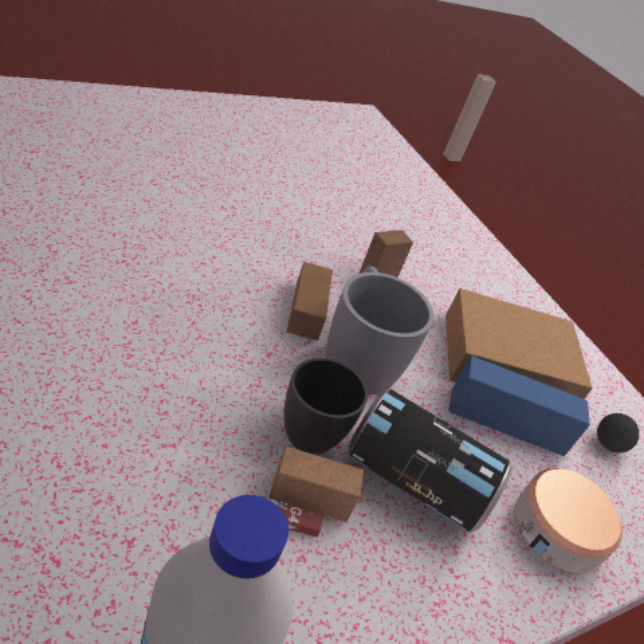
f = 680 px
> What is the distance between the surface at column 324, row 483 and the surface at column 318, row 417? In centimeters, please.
5.1
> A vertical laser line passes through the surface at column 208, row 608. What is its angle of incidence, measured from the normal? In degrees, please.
65
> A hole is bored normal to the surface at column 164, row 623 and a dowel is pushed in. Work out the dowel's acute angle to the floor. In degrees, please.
25
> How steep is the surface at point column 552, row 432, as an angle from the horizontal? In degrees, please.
90
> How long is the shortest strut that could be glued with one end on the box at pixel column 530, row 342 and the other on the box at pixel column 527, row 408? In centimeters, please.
1.1
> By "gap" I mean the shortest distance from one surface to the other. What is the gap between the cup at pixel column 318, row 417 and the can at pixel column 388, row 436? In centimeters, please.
0.4
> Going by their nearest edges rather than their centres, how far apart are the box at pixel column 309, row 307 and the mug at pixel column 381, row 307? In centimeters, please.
0.8
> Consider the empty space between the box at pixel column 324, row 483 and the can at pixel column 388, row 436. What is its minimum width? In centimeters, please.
1.6
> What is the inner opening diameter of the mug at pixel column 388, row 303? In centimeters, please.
7.8
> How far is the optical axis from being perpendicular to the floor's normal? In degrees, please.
39
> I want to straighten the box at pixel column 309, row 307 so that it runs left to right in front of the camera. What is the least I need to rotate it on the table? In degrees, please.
84
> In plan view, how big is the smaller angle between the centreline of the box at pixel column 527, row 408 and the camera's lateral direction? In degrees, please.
15
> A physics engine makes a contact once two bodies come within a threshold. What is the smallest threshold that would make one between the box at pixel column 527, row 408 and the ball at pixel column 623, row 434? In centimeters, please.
3.0
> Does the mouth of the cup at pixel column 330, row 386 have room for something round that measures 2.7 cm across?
Yes
